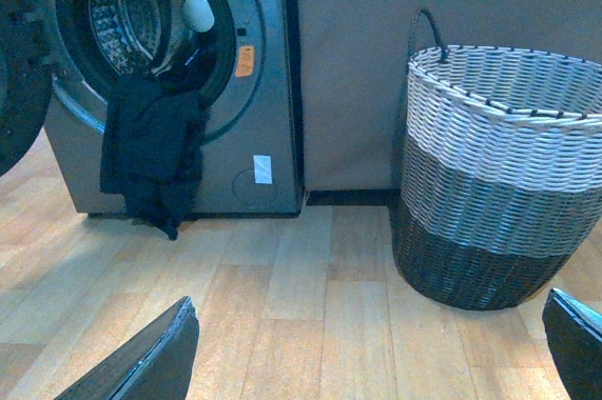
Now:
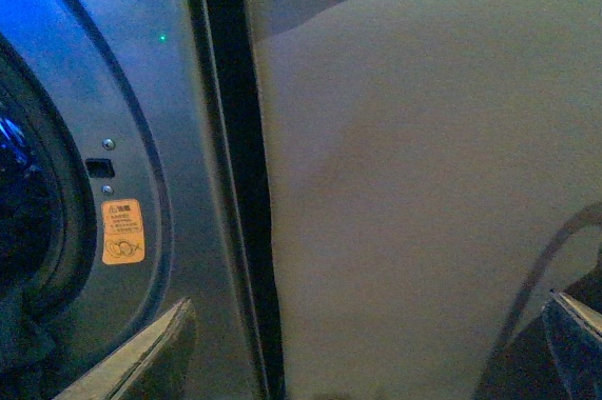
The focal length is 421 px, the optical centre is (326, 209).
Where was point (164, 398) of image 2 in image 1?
on the gripper
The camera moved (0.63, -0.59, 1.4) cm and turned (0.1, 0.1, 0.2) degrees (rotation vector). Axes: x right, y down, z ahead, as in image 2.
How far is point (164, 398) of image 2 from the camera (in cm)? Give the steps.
Match in image 1: it moves with the camera, so can't triangulate
Depth by eye ≈ 8.4 cm
